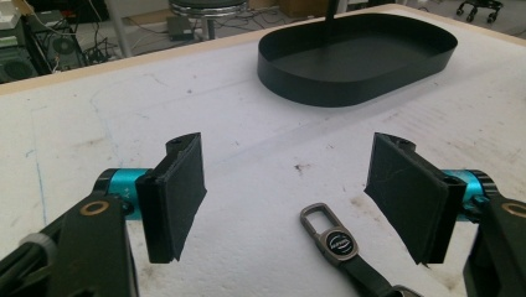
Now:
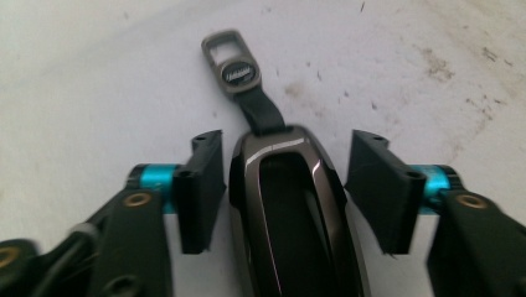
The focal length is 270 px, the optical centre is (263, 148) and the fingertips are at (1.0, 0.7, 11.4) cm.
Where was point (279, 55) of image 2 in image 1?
[343, 177]
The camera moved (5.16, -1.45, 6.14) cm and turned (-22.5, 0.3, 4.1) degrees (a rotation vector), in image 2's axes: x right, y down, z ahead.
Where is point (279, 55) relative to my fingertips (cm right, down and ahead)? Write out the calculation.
In image 1: (343, 177)
Lens distortion: small
With the camera's turn undone = (343, 177) rotated by (22.5, -0.3, -4.1) degrees = (343, 63)
Shift in x = 343 - 279 = 64 px
Pixels from centre = 343 - 263 = 80 px
Depth = (focal length × move right - pixels from centre × move ahead) / shift = (270 × 5.16 - 80 × 6.14) / 64 = (1393.2 - 491.2) / 64 = 902 / 64 = 14.1 cm
Right of the camera = (x - centre x) × depth / focal length = (279 - 263) × 14.1 / 270 = 0.8 cm
Down from the camera = (y - centre y) × depth / focal length = (55 - 148) × 14.1 / 270 = -4.9 cm
Offset = (right, down, depth) - fingertips = (0.8, -4.9, 14.1) - (1.0, 0.7, 11.4) = (-0.2, -5.6, 2.7) cm
Would closing now pinch that exact spot? no
